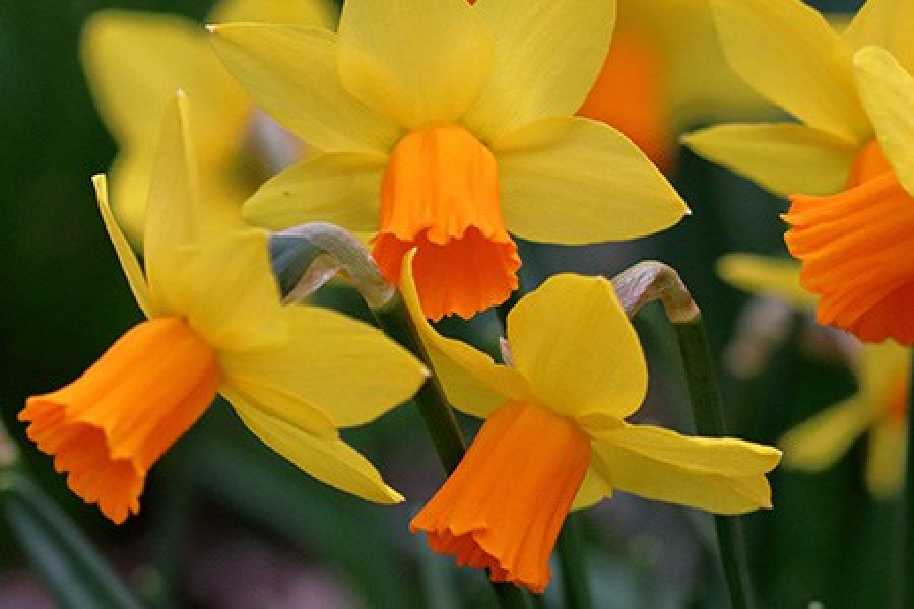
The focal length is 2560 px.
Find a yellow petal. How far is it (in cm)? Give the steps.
Location: (330, 366)
Edge pixels: (226, 356), (423, 378)
Span in pixels = √((423 - 226)² + (378 - 356)²) = 198 px
True span ≈ 3.0 cm
Depth = focal length × true span / span in pixels = 2560 × 3.0 / 198 = 38.8 cm
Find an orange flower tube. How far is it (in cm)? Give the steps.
Location: (124, 413)
Edge pixels: (68, 484), (198, 335)
Span in pixels = √((198 - 68)² + (484 - 335)²) = 198 px
True span ≈ 3.1 cm
Depth = focal length × true span / span in pixels = 2560 × 3.1 / 198 = 40.1 cm
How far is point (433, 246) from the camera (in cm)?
41.8
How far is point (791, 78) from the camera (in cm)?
45.1
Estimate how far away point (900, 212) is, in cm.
40.3
